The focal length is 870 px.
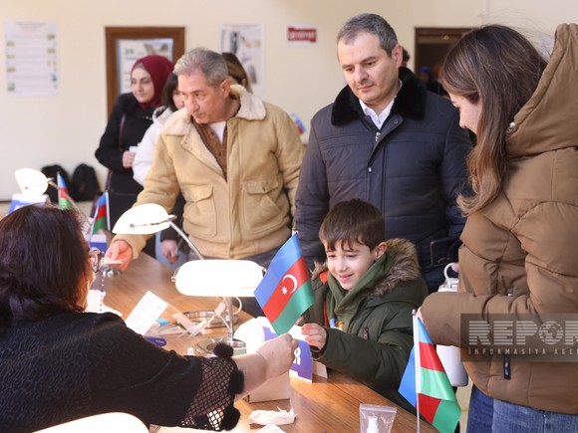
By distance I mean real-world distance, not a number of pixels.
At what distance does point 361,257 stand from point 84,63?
8.95m

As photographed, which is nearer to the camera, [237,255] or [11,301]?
[11,301]

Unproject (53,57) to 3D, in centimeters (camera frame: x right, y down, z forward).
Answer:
(-294, -199, 1070)

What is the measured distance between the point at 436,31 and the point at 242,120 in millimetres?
9619

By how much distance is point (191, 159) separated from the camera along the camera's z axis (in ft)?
11.7

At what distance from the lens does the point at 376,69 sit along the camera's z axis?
2.91 meters

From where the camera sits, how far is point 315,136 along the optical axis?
124 inches

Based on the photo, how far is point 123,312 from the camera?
3.24m

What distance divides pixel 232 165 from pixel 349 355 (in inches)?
54.9

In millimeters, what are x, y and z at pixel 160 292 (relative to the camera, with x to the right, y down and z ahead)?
(-535, 316, 3594)

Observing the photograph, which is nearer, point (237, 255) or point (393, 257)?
point (393, 257)

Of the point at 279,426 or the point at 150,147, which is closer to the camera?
the point at 279,426

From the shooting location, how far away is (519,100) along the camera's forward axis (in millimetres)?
1804

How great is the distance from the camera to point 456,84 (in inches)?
72.9

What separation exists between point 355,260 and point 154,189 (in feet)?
4.38

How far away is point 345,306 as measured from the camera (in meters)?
2.58

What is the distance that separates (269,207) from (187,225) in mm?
377

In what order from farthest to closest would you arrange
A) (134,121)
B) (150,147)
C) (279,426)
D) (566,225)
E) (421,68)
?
(421,68), (134,121), (150,147), (279,426), (566,225)

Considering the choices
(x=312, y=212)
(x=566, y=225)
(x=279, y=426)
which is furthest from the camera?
(x=312, y=212)

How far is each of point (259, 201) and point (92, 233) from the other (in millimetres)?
732

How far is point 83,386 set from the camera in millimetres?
1685

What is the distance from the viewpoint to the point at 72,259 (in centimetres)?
179

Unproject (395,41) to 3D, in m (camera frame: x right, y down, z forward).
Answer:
(0.36, -0.59, 2.93)
